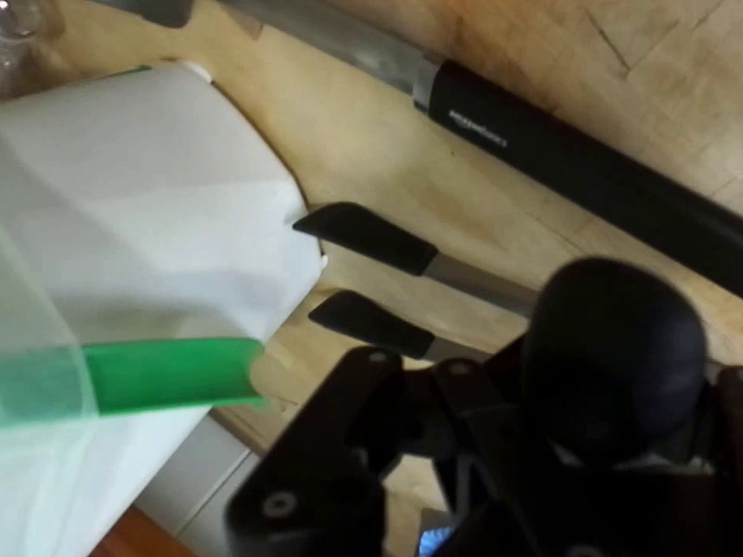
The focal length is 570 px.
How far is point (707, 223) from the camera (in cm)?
20.6
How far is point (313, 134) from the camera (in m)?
0.29
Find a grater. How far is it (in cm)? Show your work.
Pixel: (611, 340)
Edges: (528, 328), (697, 403)
Apparent size = sqrt((697 - 528)^2 + (403 - 328)^2) = 185 px
Actual size ≈ 3.6 cm
Distance = focal length * actual size / apparent size = 570 * 3.6 / 185 = 11.1 cm
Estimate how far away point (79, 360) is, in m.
0.19
